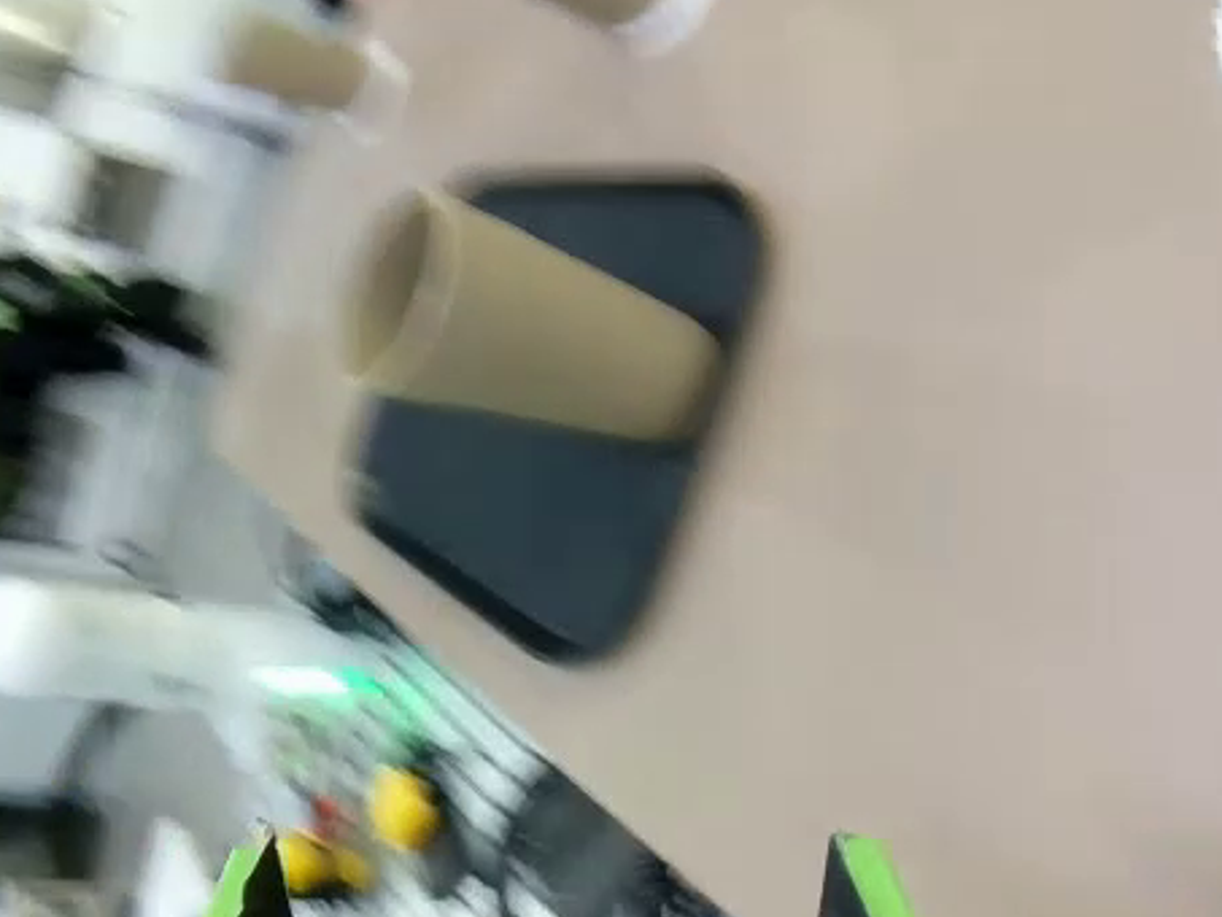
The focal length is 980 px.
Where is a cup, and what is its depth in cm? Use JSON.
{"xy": [468, 314], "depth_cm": 35.9}
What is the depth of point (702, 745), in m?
0.43
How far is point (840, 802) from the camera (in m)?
0.37
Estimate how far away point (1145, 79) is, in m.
0.28
